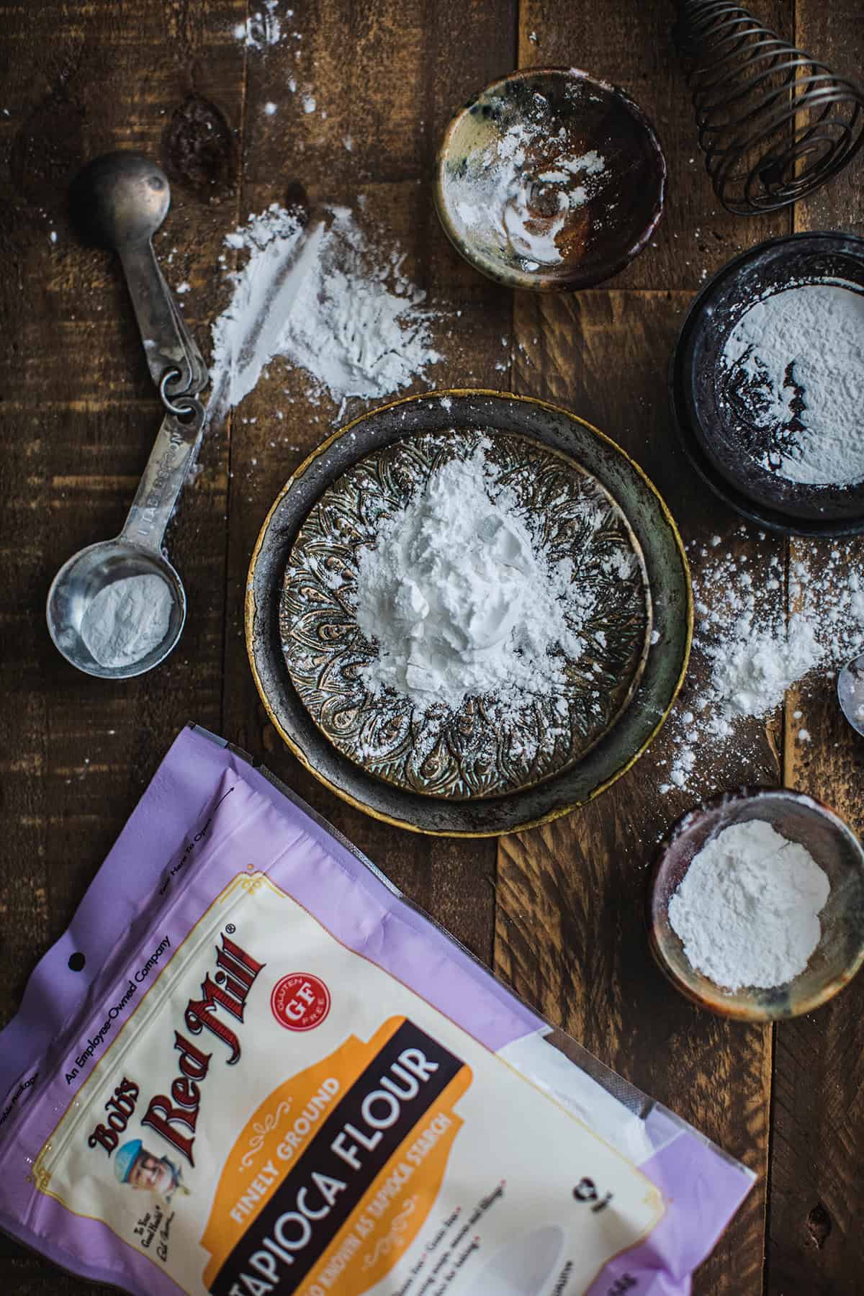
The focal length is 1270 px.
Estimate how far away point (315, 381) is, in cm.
43.0
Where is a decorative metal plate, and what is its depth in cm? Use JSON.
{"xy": [477, 722], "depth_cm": 40.7}
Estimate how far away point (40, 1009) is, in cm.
41.6
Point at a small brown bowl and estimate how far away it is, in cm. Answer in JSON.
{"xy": [549, 179], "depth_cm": 42.0}
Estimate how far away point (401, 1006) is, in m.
0.378
